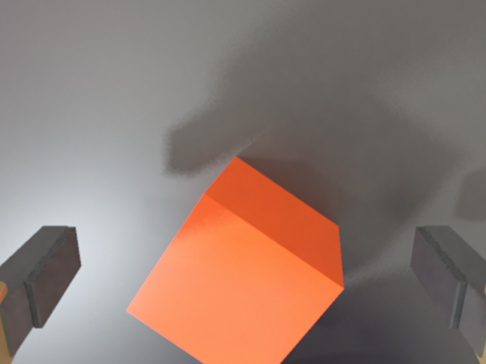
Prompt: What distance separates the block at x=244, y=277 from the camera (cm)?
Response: 12.9 centimetres

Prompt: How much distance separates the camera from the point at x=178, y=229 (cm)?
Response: 18.1 centimetres

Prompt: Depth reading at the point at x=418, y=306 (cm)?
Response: 17.3 centimetres

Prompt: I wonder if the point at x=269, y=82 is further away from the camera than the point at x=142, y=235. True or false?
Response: False

